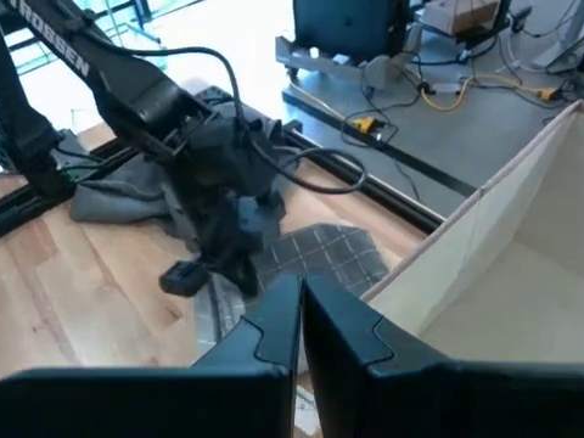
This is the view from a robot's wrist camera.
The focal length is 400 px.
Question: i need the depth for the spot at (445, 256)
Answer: 33.2 centimetres

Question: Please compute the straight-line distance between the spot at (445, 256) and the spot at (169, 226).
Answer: 41.2 centimetres

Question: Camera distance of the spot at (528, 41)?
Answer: 248.3 centimetres

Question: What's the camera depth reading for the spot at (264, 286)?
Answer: 50.3 centimetres

